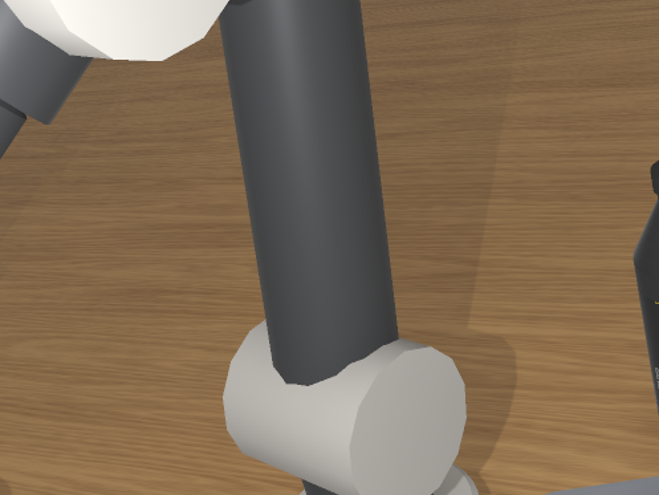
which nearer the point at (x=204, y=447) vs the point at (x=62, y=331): point at (x=204, y=447)
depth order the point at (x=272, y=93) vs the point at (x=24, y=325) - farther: point at (x=24, y=325)
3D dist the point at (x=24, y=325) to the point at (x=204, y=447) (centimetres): 34.0
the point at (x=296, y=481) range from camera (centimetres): 93.7
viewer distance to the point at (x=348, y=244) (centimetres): 71.4
